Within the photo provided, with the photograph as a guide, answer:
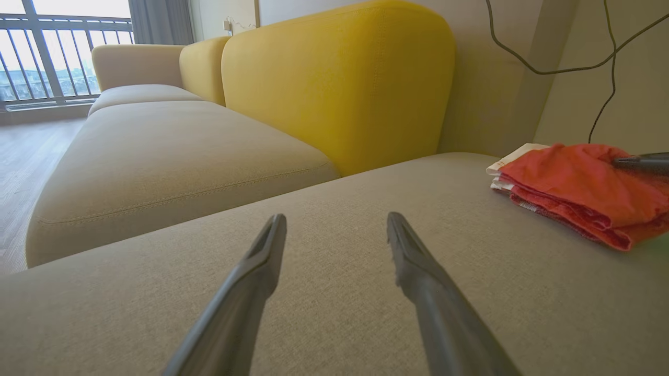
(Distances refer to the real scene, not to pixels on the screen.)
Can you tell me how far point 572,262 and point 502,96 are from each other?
20.87 inches

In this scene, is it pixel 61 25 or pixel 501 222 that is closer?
pixel 501 222

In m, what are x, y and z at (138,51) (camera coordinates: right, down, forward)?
(-1.628, -1.224, 2.035)

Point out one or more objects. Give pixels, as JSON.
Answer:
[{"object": "hanging cable", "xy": [614, 54]}]

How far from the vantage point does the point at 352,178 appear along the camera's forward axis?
1.315 feet

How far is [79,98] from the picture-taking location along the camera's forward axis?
268.4 centimetres

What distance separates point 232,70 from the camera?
1.185 meters

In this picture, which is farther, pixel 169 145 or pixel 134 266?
pixel 169 145

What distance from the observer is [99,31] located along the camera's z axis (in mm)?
2563

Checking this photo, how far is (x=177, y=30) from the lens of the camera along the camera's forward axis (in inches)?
109.93

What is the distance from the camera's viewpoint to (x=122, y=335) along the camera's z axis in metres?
0.151

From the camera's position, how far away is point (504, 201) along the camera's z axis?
0.334 m

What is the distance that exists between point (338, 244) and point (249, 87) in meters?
1.036

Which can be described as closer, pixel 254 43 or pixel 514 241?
pixel 514 241

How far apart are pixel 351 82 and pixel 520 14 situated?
1.325 feet

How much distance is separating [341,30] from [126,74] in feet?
7.796

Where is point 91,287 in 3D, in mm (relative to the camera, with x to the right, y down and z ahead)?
(-186, 67, 187)

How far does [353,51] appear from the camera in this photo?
0.568m
